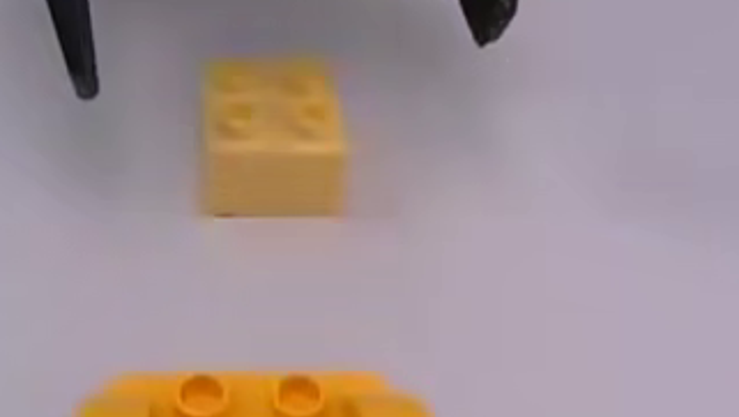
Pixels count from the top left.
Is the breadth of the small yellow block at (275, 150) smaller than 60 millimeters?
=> Yes
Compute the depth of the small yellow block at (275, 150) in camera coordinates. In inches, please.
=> 7.8 inches
